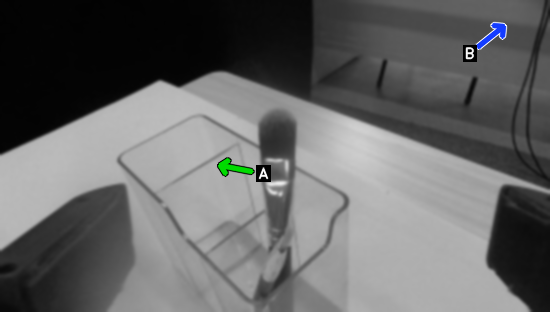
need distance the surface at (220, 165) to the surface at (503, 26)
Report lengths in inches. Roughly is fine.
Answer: 49
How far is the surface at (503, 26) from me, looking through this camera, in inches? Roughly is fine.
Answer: 44
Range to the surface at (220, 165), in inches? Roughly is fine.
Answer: 8
